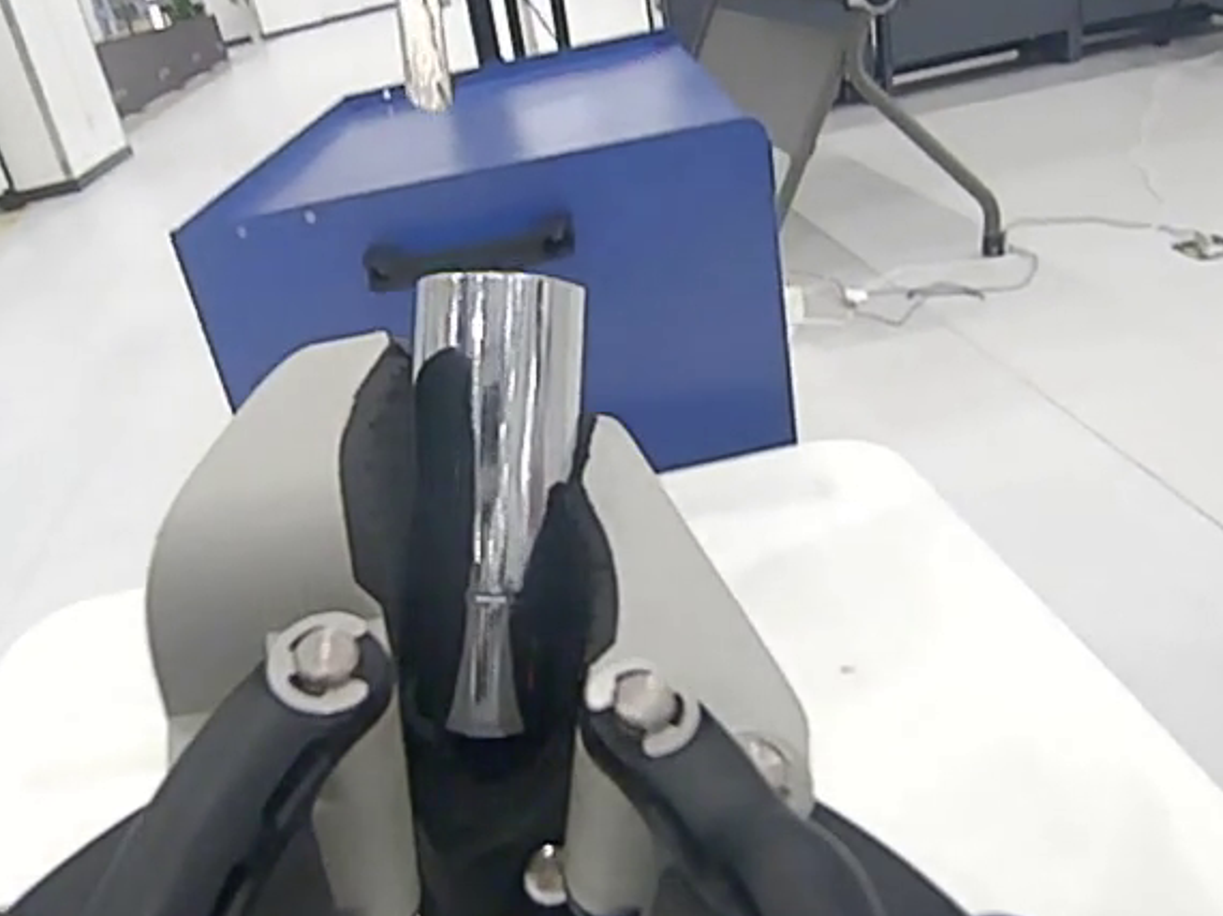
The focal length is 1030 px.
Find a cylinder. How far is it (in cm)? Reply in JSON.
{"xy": [516, 331], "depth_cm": 11.4}
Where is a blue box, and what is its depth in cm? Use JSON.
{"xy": [601, 166], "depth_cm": 66.4}
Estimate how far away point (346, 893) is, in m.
0.089
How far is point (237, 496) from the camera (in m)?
0.096
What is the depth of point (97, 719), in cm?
53.1
